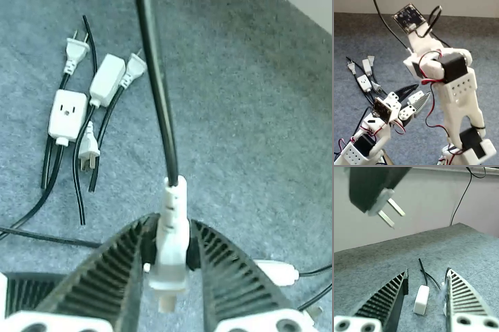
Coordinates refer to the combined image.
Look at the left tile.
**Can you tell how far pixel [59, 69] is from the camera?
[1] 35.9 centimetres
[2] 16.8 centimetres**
[1]

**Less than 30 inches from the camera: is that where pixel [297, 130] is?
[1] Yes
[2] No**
[1]

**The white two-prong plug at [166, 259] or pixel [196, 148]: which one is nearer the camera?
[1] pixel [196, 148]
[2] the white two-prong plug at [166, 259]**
[2]

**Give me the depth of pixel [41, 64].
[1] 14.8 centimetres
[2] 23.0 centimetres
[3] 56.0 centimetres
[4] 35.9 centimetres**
[4]

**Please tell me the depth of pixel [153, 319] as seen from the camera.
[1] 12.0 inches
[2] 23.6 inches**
[1]

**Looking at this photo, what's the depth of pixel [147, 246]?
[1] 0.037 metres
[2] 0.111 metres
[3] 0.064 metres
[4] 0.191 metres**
[2]

